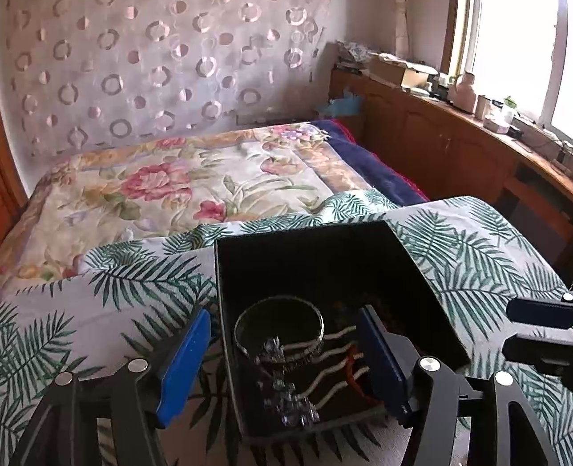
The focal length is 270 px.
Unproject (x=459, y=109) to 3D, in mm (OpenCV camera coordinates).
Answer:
(993, -715, 1225)

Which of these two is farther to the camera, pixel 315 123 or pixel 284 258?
pixel 315 123

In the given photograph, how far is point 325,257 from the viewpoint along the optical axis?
7.80 inches

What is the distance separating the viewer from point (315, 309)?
0.571 ft

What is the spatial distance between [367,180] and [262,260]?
2.756 feet

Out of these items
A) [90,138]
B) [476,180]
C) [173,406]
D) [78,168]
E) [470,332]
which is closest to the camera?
[173,406]

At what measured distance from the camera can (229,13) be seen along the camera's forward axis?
1319 millimetres

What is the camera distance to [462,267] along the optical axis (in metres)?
0.244

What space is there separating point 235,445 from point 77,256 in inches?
26.21

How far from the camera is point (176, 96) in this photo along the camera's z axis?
5.122 feet

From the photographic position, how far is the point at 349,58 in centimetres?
170.5

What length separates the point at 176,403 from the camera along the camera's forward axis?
0.223 feet

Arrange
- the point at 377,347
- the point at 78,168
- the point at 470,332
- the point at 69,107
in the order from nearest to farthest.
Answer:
the point at 377,347, the point at 470,332, the point at 78,168, the point at 69,107

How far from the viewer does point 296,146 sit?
1122 mm

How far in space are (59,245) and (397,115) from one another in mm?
1726

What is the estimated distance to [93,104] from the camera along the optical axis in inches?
51.52

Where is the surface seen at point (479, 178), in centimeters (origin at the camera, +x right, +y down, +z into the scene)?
(93.2, -26.9, 106.4)

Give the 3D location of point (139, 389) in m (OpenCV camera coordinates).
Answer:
(-0.043, 0.045, 0.061)

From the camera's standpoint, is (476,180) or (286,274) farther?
(476,180)

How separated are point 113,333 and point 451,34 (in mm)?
2130

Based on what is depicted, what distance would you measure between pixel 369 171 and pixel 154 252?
0.796 metres

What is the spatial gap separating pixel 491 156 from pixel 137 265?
4.500 ft
